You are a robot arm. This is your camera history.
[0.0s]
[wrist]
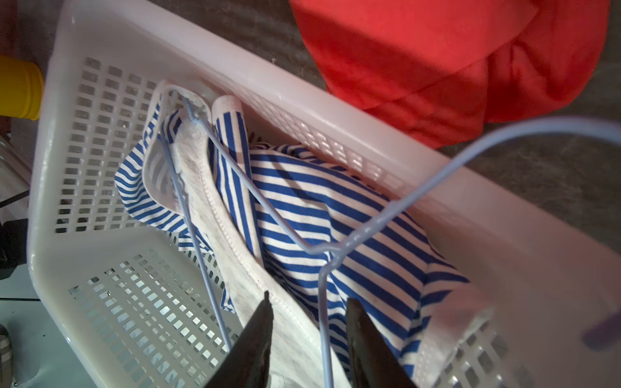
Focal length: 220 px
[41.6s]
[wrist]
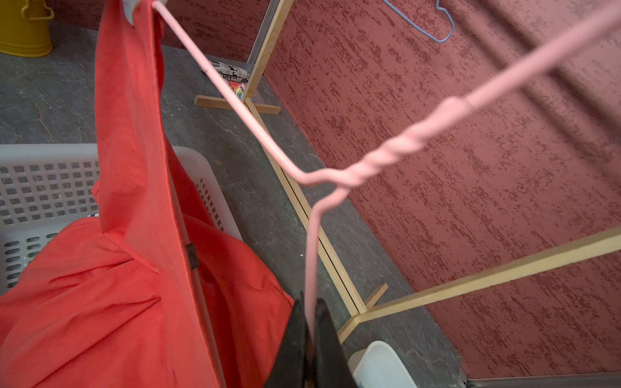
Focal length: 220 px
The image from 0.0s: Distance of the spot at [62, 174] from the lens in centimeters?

19.5 cm

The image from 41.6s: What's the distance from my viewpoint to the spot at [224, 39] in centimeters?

74.4 cm

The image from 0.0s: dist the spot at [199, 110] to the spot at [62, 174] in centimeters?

14.8 cm

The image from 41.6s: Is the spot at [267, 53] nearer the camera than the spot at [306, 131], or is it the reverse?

The spot at [267, 53]

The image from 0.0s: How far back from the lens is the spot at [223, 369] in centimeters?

6.1 cm

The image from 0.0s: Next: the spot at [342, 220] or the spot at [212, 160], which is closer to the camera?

The spot at [342, 220]

